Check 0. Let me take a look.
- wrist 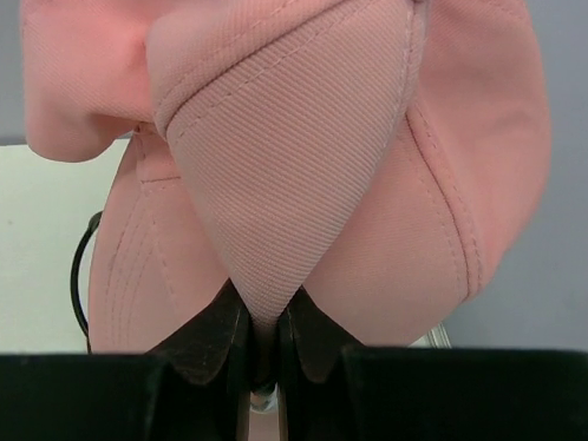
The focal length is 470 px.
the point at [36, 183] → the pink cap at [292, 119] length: 0.479 m
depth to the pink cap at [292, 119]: 0.097 m
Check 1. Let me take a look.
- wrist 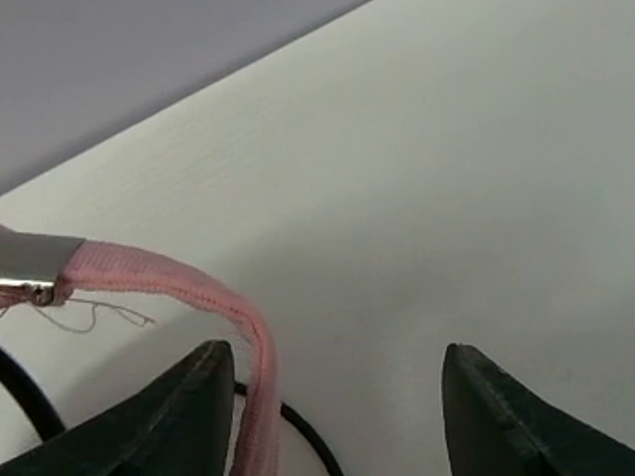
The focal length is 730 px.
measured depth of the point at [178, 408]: 0.104 m
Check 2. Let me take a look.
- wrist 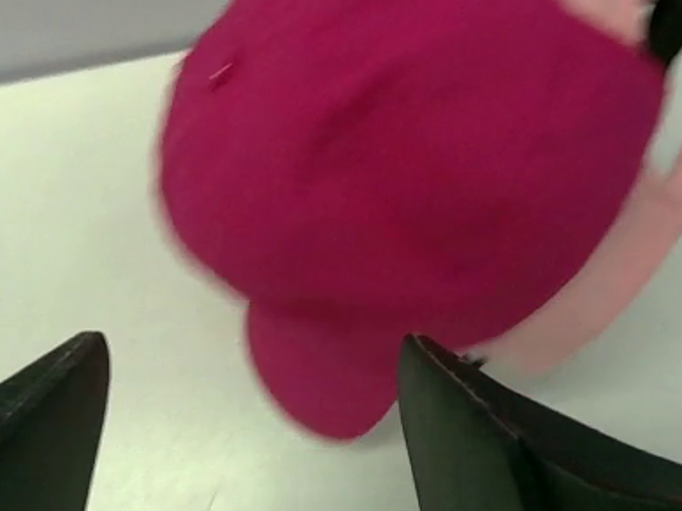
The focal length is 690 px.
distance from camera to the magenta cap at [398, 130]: 0.212 m
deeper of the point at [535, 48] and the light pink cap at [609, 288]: the light pink cap at [609, 288]
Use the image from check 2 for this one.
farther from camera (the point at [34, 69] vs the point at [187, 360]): the point at [34, 69]
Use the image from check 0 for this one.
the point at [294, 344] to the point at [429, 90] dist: 0.094 m
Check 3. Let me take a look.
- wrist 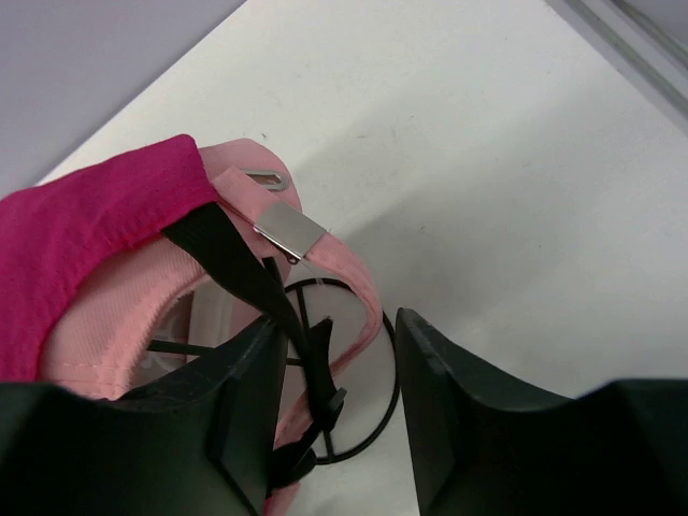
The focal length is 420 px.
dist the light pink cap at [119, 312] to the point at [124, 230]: 0.025 m
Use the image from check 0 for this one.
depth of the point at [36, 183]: 0.485 m
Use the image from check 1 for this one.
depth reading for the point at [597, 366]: 0.278 m
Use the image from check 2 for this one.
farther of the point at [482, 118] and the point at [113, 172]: the point at [113, 172]
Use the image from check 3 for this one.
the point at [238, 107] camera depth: 0.441 m
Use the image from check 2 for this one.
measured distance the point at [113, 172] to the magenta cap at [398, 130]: 0.318 m
